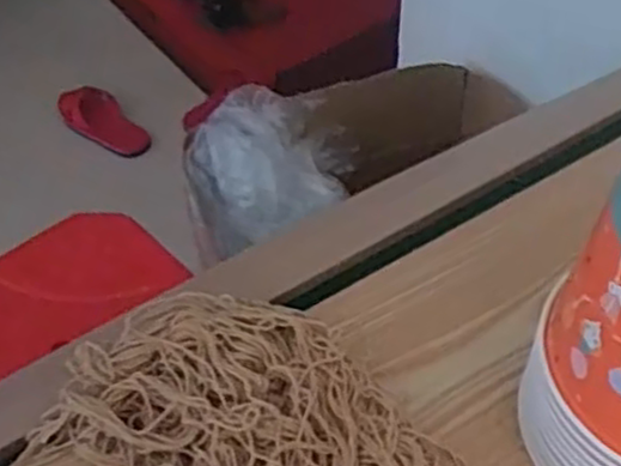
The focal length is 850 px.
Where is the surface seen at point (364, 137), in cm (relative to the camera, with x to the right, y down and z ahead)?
(7.2, -12.4, 112.5)

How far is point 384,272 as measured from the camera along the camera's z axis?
1.970 ft

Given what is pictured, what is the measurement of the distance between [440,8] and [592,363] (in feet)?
2.566

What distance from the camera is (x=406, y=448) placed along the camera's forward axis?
47.1 cm

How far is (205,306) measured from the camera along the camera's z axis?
0.532 m

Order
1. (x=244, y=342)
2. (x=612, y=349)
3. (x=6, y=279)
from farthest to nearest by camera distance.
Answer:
1. (x=6, y=279)
2. (x=244, y=342)
3. (x=612, y=349)

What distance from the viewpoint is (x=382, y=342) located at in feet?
1.791

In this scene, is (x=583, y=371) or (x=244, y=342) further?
(x=244, y=342)

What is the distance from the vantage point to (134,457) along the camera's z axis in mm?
485

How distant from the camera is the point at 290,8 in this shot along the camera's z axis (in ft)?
7.571

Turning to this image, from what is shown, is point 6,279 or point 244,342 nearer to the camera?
point 244,342

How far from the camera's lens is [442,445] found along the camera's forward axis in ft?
1.628

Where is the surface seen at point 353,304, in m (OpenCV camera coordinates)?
(0.030, 0.049, 0.572)

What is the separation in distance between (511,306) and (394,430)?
14.1cm

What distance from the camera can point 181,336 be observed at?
49.7cm

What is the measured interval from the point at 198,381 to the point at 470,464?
168 millimetres

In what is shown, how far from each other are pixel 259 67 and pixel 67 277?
4.824 feet

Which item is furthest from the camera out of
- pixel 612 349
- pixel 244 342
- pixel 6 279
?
pixel 6 279

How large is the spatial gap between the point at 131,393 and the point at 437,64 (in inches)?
29.99

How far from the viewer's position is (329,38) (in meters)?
2.315

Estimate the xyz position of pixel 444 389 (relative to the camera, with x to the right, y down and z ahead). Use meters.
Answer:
(0.085, 0.099, 0.527)

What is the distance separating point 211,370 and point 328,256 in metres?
0.163
